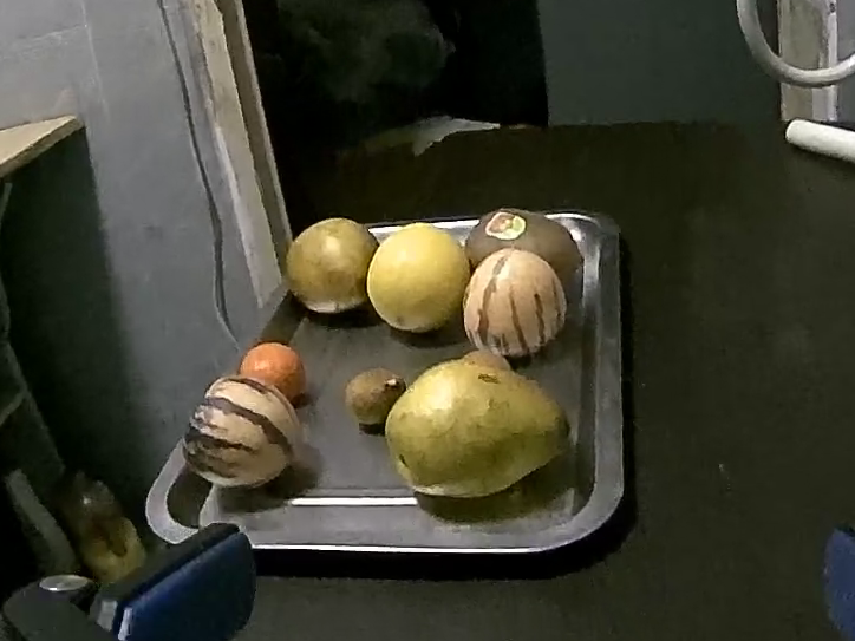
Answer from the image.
If a scanner read this picture from top to bottom, which of the yellow round fruit at (417, 278) or the green-yellow pear would get scanned first? The yellow round fruit
If you slide a sheet of paper down over the printed photo from its top edge, which of the yellow round fruit at (417, 278) or the green-yellow pear gets hidden first? The yellow round fruit
If you cut the photo in half but wanted to keep the part of the metal tray at (608, 332), which half would you throw away, left or right? Left
